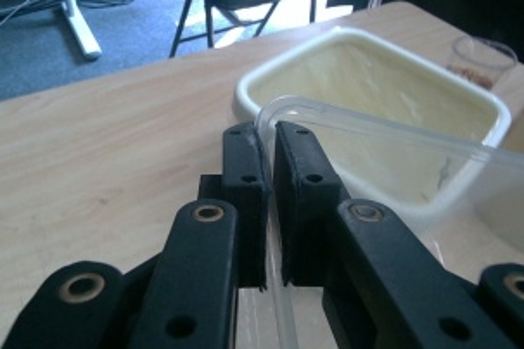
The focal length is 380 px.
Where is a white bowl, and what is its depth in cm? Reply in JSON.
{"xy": [345, 69], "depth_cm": 33.8}
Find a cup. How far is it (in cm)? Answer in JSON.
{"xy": [483, 59], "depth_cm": 46.0}
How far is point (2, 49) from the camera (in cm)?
159.0
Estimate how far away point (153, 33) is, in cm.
173.3
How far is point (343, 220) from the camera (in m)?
0.070
